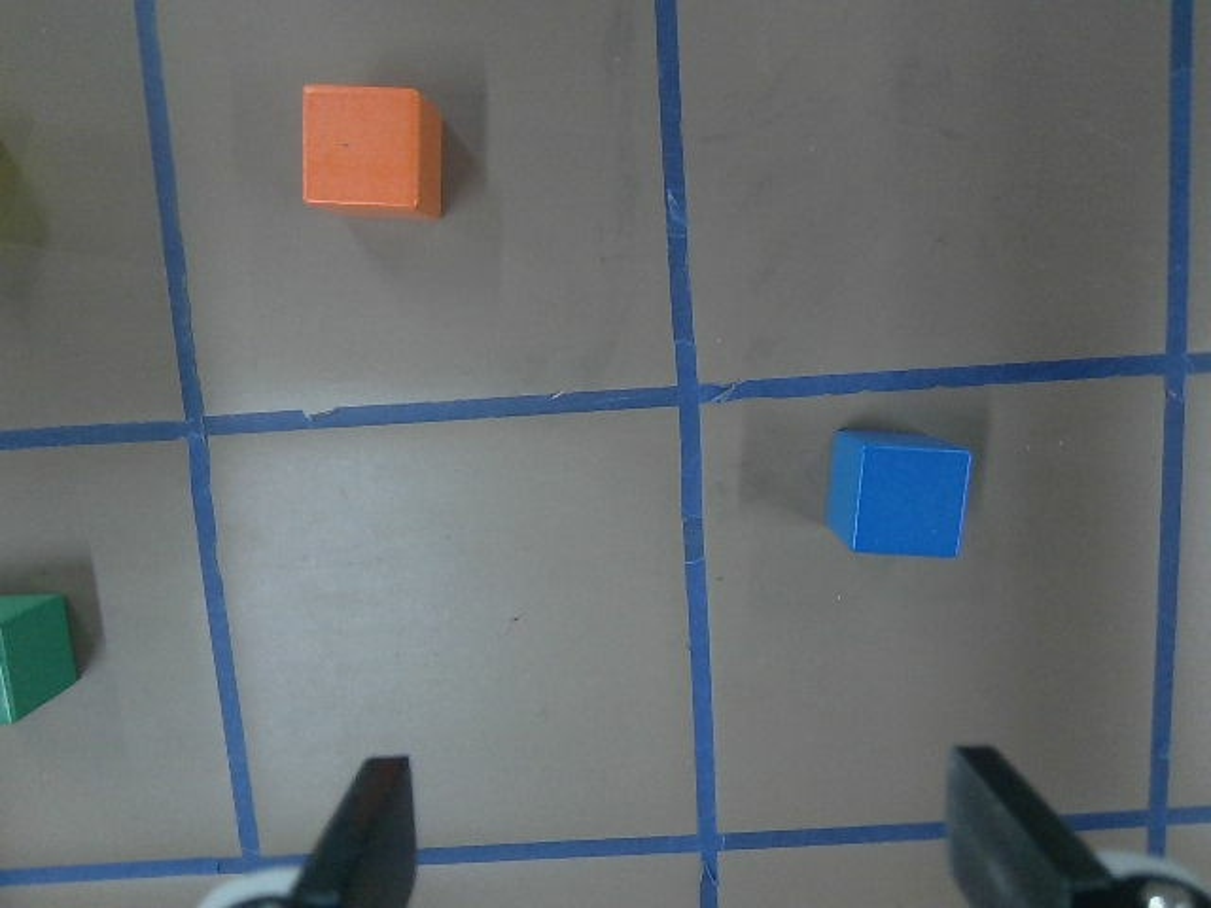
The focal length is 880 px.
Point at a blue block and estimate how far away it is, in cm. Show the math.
Position in the image: (897, 496)
Edge pixels: (831, 488), (965, 500)
Apparent span = √((965 − 831)² + (500 − 488)²) = 135 px
Real span ≈ 6.1 cm
Distance = focal length × real span ÷ apparent span = 880 × 6.1 ÷ 135 = 39.8 cm
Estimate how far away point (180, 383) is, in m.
0.432
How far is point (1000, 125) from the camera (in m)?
0.408
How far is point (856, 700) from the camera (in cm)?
45.1
